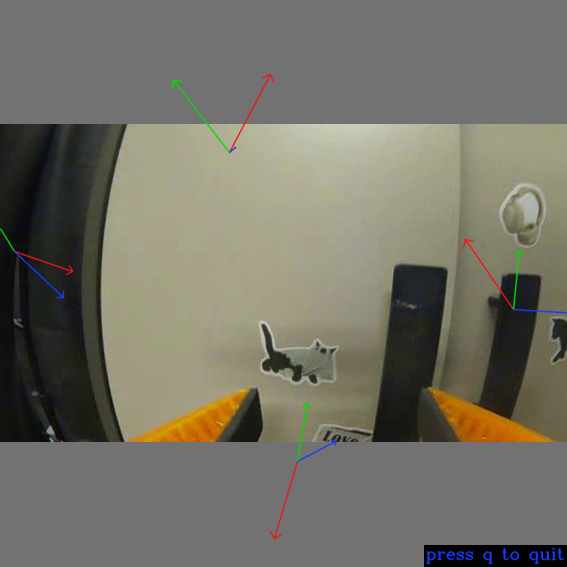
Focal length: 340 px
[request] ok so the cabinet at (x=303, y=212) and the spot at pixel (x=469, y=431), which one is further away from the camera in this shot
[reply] The cabinet at (x=303, y=212)
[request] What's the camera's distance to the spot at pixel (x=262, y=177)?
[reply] Around 17.6 centimetres
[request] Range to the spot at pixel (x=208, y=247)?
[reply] Around 18.1 centimetres
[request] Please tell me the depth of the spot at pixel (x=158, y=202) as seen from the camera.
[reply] Around 18.5 centimetres
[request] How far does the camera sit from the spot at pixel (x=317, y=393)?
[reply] Around 17.5 centimetres
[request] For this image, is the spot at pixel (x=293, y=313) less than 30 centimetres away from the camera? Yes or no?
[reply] Yes
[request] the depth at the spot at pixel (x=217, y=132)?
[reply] Around 18.0 centimetres
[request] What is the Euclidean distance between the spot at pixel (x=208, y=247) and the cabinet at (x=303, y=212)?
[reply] Around 5.7 centimetres
